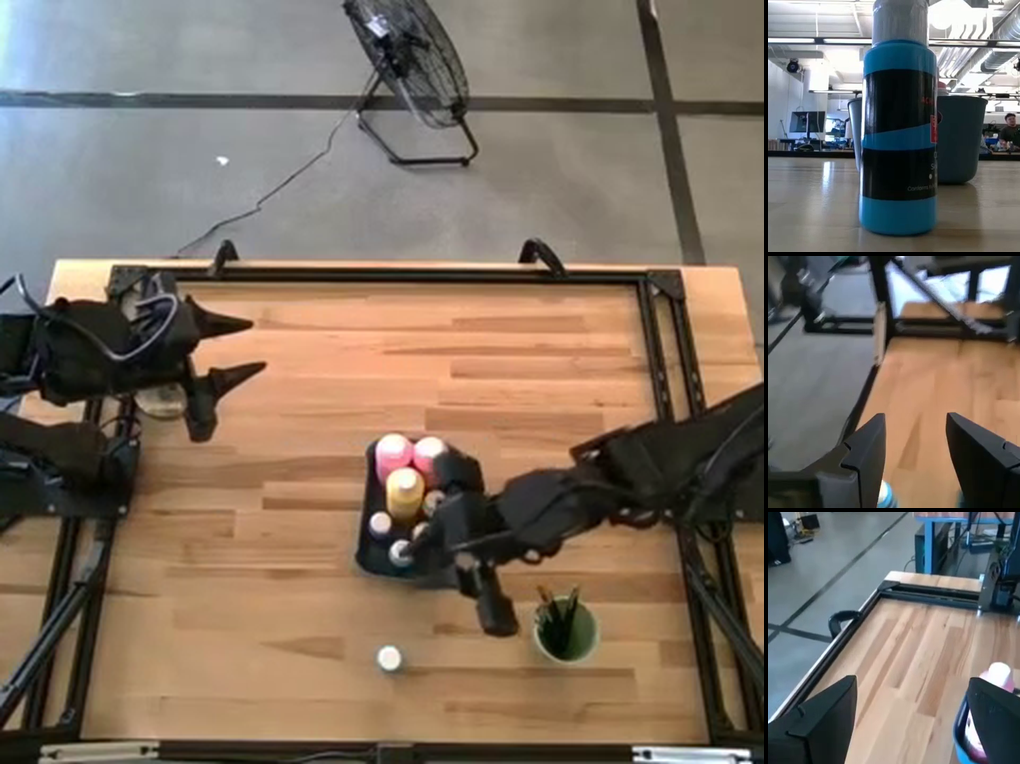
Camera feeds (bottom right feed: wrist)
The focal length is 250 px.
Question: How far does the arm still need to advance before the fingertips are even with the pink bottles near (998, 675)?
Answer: 21.2 cm.

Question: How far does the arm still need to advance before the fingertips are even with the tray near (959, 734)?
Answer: 23.1 cm.

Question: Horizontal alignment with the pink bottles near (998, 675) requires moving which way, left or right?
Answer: Right.

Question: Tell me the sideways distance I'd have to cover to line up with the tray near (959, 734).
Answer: 9.8 cm to the right.

